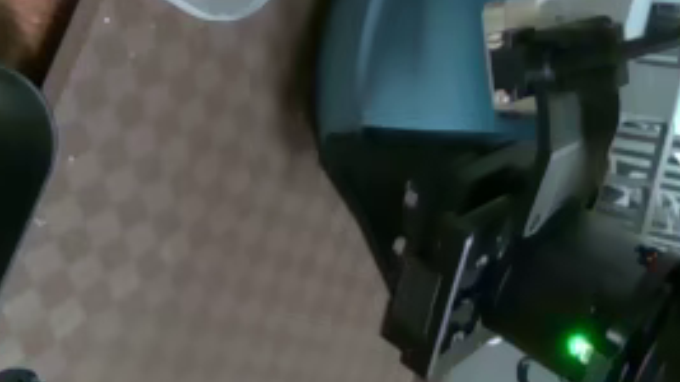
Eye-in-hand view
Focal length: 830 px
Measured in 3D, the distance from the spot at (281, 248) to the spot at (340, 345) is 7.5 cm.
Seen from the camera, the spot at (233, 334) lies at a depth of 38.3 cm.
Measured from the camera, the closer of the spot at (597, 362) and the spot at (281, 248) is the spot at (597, 362).
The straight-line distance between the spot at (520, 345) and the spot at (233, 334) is 14.5 cm.
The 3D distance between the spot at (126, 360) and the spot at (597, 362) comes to 18.5 cm.
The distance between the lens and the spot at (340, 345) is 43.8 cm.
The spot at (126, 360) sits 34.3 cm from the camera.
